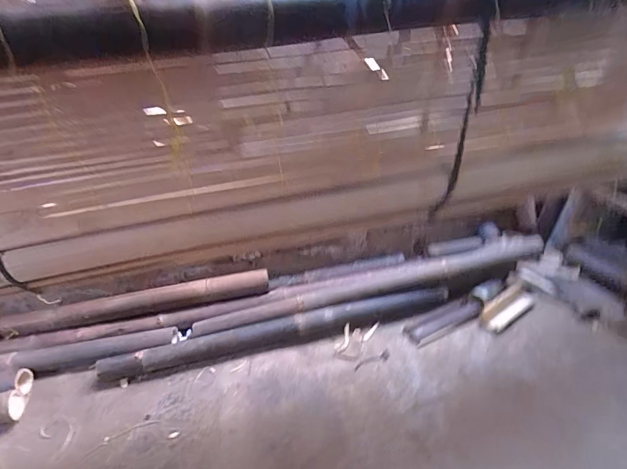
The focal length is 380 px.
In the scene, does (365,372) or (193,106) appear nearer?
(193,106)

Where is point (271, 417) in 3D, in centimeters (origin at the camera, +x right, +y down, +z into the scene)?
(-11.1, 48.6, 99.5)

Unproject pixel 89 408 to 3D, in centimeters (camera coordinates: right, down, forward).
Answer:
(-62.8, 49.0, 105.4)

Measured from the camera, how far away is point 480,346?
113.1 centimetres

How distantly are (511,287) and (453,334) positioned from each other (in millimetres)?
277

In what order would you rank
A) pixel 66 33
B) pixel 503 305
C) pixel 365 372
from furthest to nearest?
pixel 503 305
pixel 365 372
pixel 66 33

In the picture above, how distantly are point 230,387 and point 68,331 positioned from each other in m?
0.582

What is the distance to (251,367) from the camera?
1126 millimetres

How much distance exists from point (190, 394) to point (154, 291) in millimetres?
369

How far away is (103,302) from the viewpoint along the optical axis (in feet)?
4.110

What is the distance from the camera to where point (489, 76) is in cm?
80.4

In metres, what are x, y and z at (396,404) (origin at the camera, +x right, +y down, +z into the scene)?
(0.223, 0.457, 1.009)

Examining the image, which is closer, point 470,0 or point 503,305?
point 470,0

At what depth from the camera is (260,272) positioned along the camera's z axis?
4.242 ft

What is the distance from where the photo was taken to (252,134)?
2.549 feet

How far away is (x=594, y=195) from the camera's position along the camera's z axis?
1.182m

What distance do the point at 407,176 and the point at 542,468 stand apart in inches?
27.64

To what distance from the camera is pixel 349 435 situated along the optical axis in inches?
37.22

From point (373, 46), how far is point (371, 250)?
2.679ft

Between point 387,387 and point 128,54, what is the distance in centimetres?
98.5

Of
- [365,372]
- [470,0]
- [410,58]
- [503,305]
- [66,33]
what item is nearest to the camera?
[66,33]

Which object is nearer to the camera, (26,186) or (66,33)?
(66,33)

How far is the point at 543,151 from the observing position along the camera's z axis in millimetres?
834
